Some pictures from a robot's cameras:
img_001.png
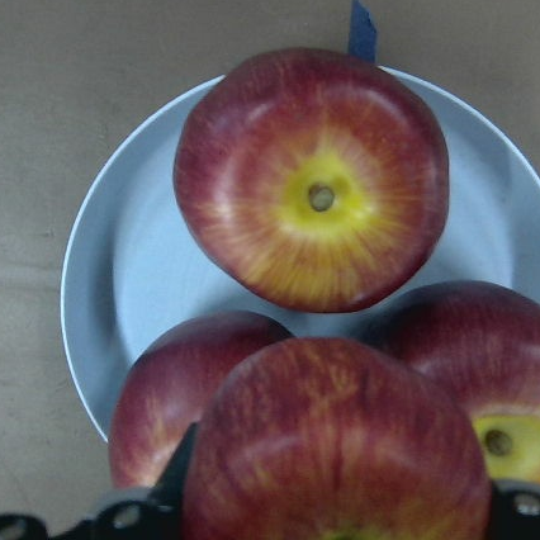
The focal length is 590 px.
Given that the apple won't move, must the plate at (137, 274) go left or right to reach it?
right

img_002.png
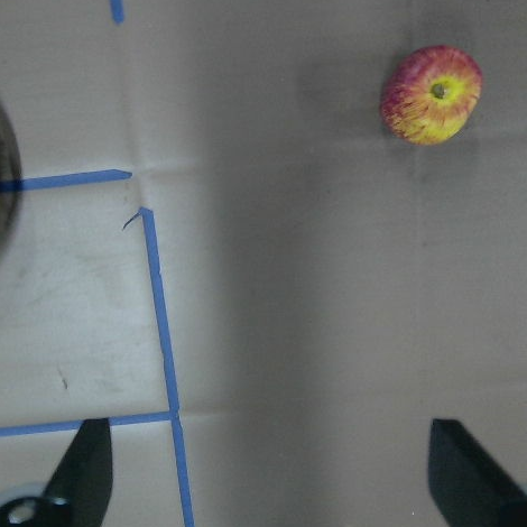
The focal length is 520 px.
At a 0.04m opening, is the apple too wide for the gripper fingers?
Yes

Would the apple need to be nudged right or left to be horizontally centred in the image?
left

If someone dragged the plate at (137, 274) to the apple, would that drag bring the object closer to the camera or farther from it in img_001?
closer

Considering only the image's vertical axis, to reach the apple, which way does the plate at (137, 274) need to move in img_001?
up

